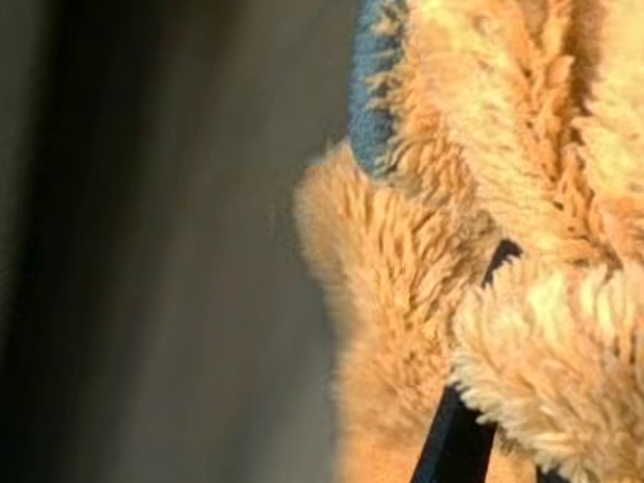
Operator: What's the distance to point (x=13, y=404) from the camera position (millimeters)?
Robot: Around 246 millimeters.
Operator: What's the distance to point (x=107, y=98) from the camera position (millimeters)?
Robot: Around 214 millimeters.
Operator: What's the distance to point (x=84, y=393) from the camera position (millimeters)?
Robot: Around 224 millimeters.
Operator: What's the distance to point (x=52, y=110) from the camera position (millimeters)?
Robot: Around 224 millimeters.
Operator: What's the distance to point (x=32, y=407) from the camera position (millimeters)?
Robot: Around 240 millimeters.
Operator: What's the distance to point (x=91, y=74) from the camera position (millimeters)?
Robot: Around 215 millimeters.
